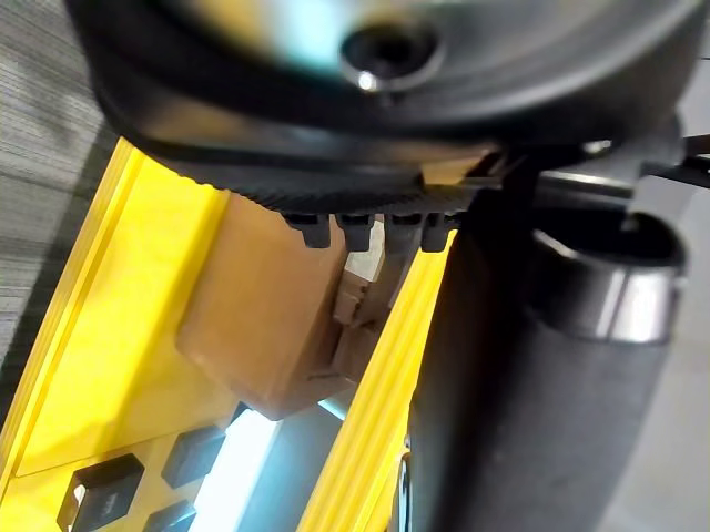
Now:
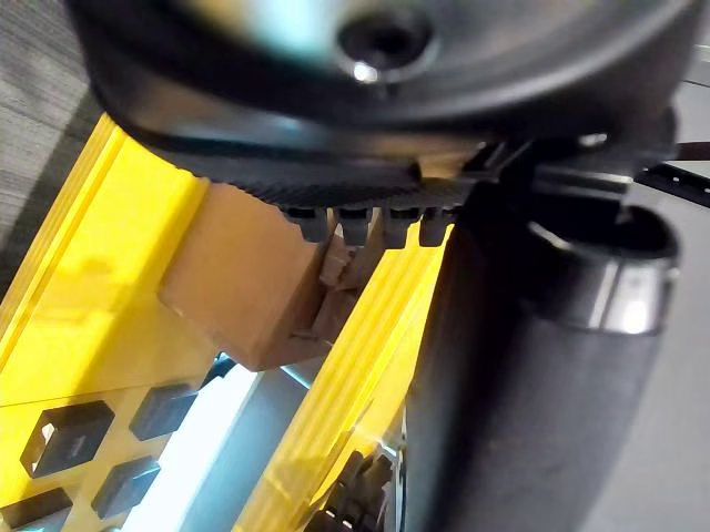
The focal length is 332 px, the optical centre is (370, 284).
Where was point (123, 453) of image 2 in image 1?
[158, 502]
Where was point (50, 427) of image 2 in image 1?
[81, 488]
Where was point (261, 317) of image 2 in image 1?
[277, 361]
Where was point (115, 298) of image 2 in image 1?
[134, 353]
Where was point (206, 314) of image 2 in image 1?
[223, 361]
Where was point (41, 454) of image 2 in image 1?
[75, 516]
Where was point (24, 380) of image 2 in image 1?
[52, 445]
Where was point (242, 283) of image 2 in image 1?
[256, 327]
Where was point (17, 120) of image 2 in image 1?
[24, 188]
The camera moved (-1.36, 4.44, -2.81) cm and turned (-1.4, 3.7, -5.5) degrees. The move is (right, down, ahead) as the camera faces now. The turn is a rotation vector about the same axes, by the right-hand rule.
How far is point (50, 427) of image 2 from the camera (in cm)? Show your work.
Same point in image 1: (81, 488)
Lens distortion: small
With the camera's turn undone = (81, 488) rotated by (1.4, -3.7, 5.5) degrees = (26, 459)
Disparity in y = 459 - 427 = 32 px
Pixels from centre = 459 - 284 = 175 px
Depth = (focal length * move down - pixels from centre * move ahead) / disparity = (332 * 4.44 - 175 * (-2.81)) / 32 = (1474.08 - (-491.75)) / 32 = 1965.83 / 32 = 61.4 cm
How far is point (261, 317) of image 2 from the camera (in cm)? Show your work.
Same point in image 1: (277, 361)
Lens distortion: small
With the camera's turn undone = (277, 361) rotated by (1.4, -3.7, 5.5) degrees = (247, 344)
Disparity in y = 344 - 317 = 27 px
Pixels from centre = 344 - 284 = 60 px
Depth = (focal length * move down - pixels from centre * move ahead) / disparity = (332 * 4.44 - 60 * (-2.81)) / 27 = (1474.08 - (-168.6)) / 27 = 1642.68 / 27 = 60.8 cm
